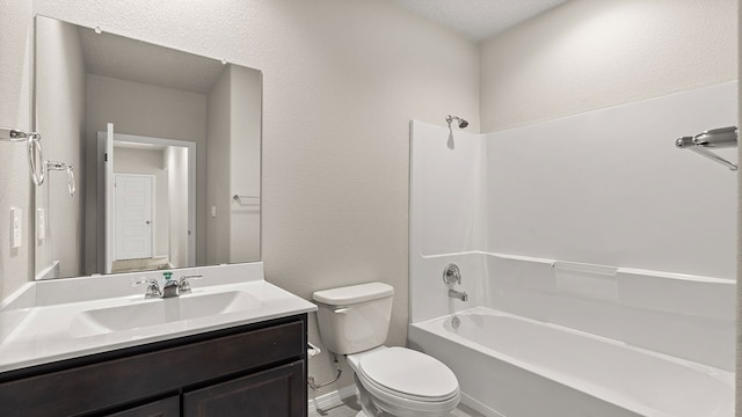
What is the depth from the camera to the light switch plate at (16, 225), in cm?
111.7
